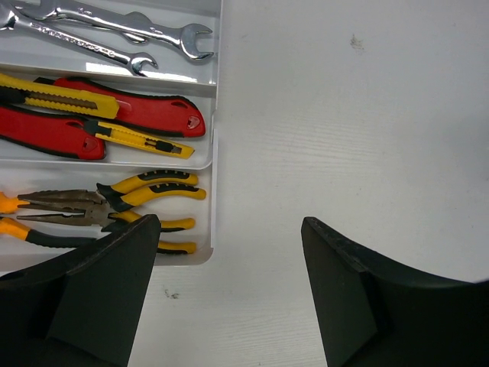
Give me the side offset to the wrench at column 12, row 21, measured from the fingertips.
19.8 cm to the left
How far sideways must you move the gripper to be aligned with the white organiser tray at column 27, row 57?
19.0 cm to the left
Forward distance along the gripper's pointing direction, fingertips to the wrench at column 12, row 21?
19.7 cm
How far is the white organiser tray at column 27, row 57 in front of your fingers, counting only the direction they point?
18.0 cm
